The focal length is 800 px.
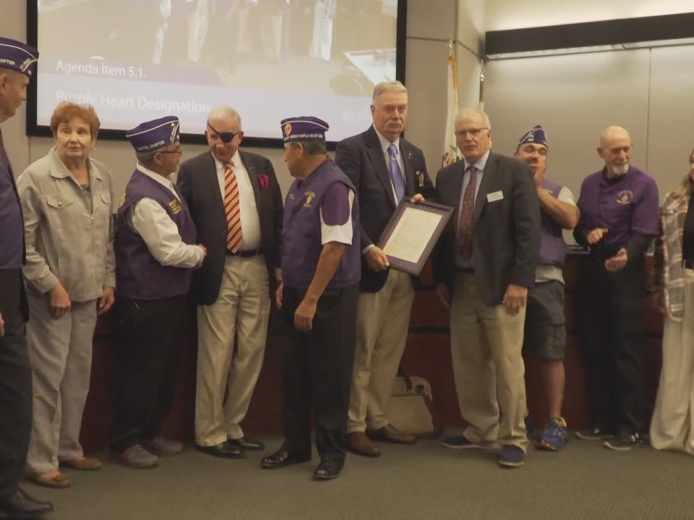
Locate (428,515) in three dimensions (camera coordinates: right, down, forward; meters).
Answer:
(0.30, 0.94, 2.97)

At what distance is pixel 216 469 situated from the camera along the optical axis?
3.51 m

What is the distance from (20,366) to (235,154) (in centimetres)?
155

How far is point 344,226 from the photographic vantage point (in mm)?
3263

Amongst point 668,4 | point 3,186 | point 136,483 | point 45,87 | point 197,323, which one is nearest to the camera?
point 3,186

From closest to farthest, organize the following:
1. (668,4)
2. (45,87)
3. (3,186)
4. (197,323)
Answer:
(3,186) < (197,323) < (45,87) < (668,4)

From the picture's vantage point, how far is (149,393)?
352 centimetres

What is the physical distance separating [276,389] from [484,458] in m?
1.09

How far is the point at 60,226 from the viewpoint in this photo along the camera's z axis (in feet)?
10.4

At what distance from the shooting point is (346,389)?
3.47m

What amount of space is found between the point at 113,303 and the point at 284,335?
2.60ft

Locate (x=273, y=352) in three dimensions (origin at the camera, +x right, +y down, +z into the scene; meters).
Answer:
(-0.38, 0.48, 4.14)

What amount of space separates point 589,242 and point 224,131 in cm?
193

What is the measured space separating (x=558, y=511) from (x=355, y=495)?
768mm

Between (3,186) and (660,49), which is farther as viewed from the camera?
(660,49)

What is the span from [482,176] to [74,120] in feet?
6.01

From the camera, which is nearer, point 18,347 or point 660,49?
point 18,347

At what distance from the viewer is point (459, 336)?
396 centimetres

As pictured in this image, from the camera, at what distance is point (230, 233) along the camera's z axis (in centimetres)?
368

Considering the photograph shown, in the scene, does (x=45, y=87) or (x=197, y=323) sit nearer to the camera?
(x=197, y=323)

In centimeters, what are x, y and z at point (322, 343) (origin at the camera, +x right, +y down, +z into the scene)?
(-11, 35, 340)

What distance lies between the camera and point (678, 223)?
401cm

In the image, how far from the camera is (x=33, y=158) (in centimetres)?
501
